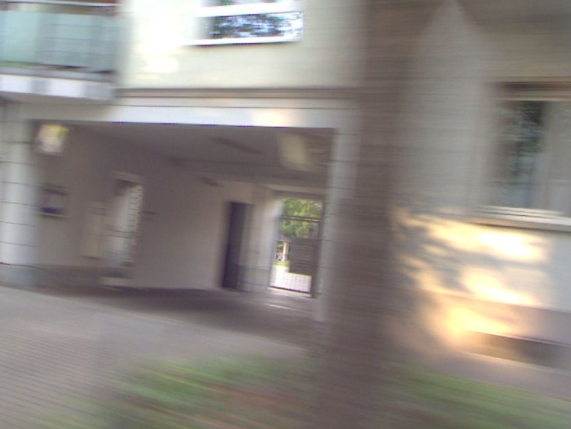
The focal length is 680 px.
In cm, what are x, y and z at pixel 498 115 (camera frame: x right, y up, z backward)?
(231, 104, -806)

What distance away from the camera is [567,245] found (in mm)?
7648

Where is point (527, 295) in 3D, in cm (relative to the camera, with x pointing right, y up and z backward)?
(254, -85, -774)

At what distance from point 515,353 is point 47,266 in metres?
7.71

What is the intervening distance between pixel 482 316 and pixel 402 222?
596 centimetres

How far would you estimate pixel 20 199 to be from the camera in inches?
418

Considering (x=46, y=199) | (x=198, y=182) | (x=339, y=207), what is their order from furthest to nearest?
1. (x=198, y=182)
2. (x=46, y=199)
3. (x=339, y=207)

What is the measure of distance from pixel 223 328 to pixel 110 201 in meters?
5.05

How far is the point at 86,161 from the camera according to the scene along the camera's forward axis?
12389 mm

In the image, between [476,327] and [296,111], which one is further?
[296,111]

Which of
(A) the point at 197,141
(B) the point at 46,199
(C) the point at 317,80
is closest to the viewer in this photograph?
(C) the point at 317,80

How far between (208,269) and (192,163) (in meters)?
3.07

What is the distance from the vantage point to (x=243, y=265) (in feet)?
63.0

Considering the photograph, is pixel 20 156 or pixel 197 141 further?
pixel 197 141

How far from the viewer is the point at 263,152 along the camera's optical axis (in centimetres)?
1262

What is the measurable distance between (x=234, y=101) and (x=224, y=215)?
8.75 meters

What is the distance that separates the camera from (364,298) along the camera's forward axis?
2.19 m

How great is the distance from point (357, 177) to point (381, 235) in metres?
0.20

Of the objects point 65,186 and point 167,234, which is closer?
point 65,186

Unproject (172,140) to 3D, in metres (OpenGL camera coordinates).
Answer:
(-2.08, 1.31, -12.42)

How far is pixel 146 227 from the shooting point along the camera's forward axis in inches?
569

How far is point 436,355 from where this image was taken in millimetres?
2411

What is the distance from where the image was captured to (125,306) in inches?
402
